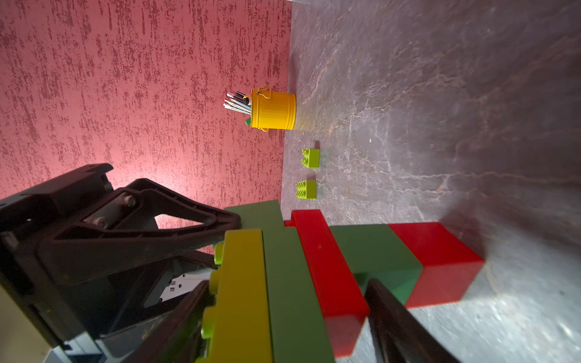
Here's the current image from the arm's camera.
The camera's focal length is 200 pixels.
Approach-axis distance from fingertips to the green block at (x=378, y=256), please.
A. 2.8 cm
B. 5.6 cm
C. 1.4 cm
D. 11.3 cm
C
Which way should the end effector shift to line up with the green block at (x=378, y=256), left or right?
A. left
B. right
B
